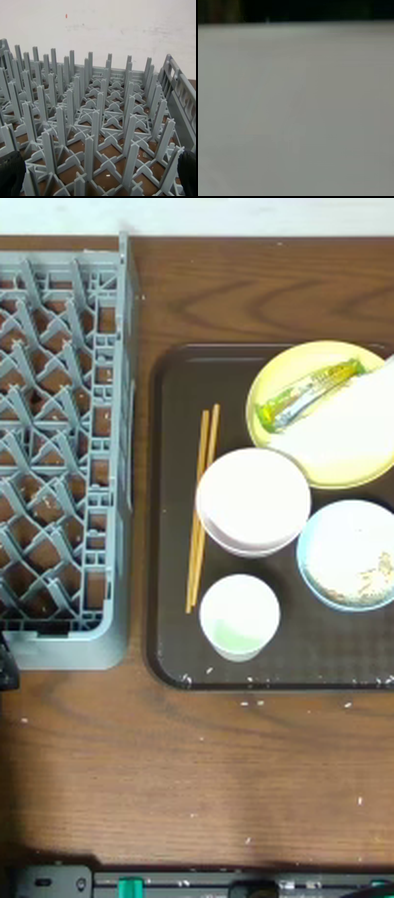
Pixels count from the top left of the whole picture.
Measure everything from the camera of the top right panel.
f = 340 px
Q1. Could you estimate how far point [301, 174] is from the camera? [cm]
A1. Its depth is about 62.8 centimetres.

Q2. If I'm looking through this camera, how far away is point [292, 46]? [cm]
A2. 61.1 centimetres, roughly.

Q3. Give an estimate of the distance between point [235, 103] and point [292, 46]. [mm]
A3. Around 143 millimetres.

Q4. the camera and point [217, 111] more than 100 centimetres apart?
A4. No

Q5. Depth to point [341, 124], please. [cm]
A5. 61.9 centimetres.

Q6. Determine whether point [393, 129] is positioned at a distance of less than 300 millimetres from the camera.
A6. No

